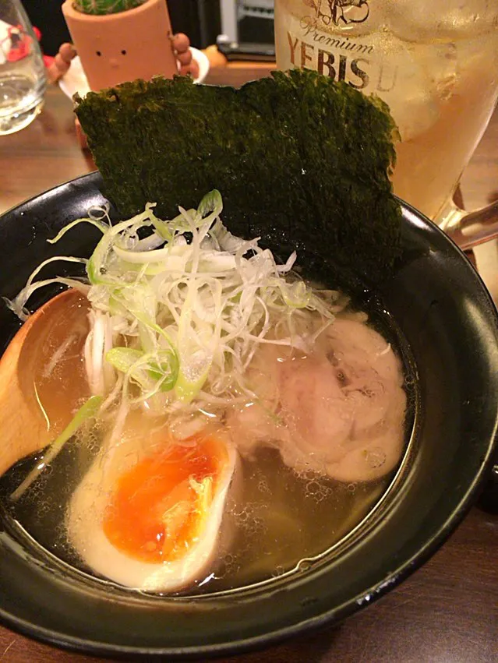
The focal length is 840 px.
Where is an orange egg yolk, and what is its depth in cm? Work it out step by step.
Pixel: (165, 500)
Endpoints: (121, 550), (218, 439)
Size in pixels = √((218 − 121)² + (550 − 439)²) = 147 px
Physical size ≈ 4.4 cm
Depth = focal length × physical size ÷ size in pixels = 840 × 4.4 ÷ 147 = 25.1 cm
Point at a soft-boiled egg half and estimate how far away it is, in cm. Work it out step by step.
Pixel: (153, 508)
Endpoints: (96, 572), (222, 433)
Size in pixels = √((222 − 96)² + (572 − 433)²) = 188 px
Physical size ≈ 5.5 cm
Depth = focal length × physical size ÷ size in pixels = 840 × 5.5 ÷ 188 = 24.6 cm
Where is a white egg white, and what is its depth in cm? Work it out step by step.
Pixel: (121, 561)
Endpoints: (79, 484), (211, 562)
Size in pixels = √((211 − 79)² + (562 − 484)²) = 153 px
Physical size ≈ 4.5 cm
Depth = focal length × physical size ÷ size in pixels = 840 × 4.5 ÷ 153 = 24.7 cm
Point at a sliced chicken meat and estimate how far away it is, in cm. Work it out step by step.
Pixel: (329, 404)
Endpoints: (229, 417), (405, 396)
Size in pixels = √((405 − 229)² + (417 − 396)²) = 177 px
Physical size ≈ 5.6 cm
Depth = focal length × physical size ÷ size in pixels = 840 × 5.6 ÷ 177 = 26.6 cm
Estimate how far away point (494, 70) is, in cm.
28.1
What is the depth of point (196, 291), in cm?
27.4
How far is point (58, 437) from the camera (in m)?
0.267
